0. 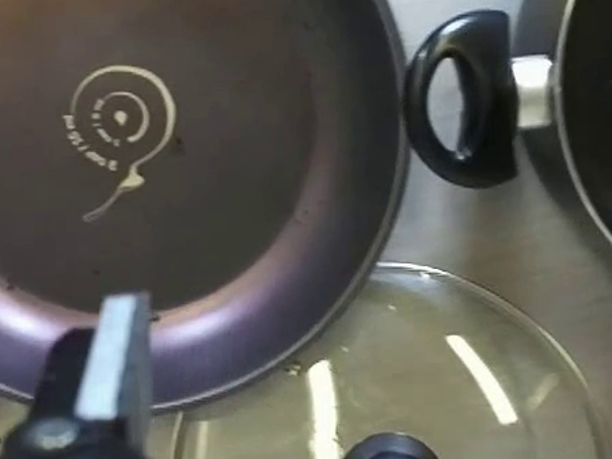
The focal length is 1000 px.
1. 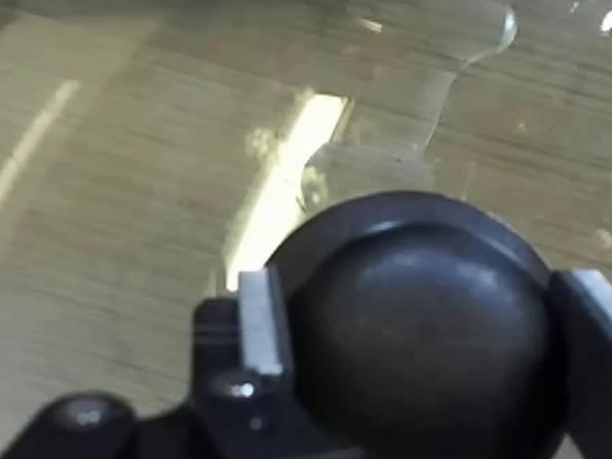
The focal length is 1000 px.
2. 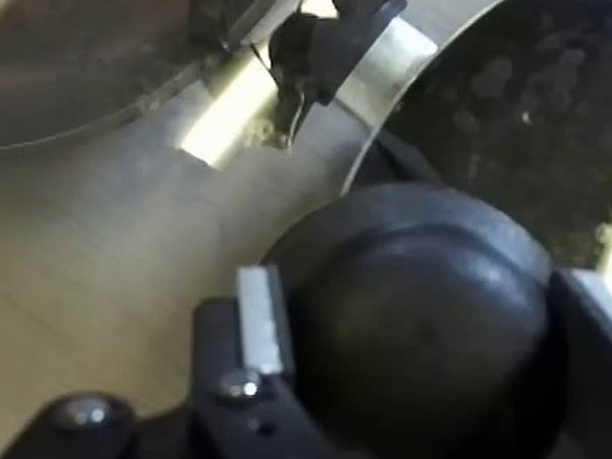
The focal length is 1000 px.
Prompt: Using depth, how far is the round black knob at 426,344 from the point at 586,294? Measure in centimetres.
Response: 2.7

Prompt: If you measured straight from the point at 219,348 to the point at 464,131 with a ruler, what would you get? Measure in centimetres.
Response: 11.6

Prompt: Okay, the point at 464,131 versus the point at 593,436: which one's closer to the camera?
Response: point at 593,436

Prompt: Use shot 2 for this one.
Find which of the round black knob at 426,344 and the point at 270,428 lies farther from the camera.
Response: round black knob at 426,344

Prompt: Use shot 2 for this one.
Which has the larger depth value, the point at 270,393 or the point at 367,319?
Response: point at 367,319

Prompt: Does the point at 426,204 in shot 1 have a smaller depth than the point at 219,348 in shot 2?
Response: no

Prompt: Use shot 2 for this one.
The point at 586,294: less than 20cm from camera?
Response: yes

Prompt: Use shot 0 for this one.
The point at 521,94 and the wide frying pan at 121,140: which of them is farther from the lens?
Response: wide frying pan at 121,140

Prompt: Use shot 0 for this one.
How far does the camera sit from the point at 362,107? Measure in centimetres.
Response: 55.2

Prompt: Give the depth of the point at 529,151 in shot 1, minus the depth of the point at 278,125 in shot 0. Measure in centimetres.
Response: -32.7

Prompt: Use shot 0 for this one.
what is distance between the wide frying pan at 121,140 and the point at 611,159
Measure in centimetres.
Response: 28.4

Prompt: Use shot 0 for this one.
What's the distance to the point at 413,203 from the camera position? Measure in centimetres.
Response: 57.4

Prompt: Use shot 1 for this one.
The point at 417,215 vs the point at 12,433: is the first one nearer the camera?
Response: yes

